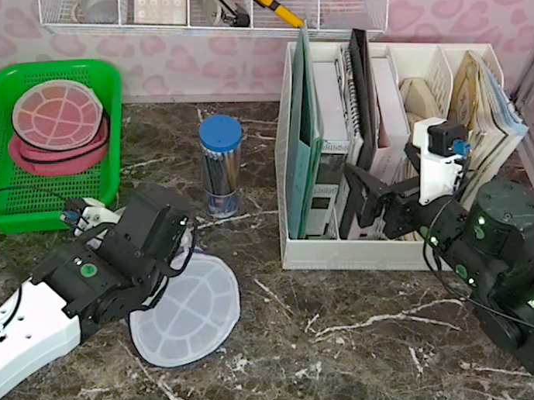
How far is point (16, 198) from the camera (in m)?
1.072
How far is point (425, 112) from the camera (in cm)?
94.2
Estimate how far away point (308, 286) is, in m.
0.959
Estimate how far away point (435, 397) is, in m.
0.846
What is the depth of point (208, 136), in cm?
90.0
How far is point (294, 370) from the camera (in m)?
0.871
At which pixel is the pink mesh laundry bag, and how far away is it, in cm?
(60, 126), 114.4 cm
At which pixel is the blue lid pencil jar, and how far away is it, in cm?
(219, 136), 90.2 cm
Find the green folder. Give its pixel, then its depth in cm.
(304, 146), 74.8 cm
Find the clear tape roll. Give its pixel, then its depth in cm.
(101, 8), 95.1 cm
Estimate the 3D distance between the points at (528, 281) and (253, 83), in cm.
75.0
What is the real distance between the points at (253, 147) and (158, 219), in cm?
59.0
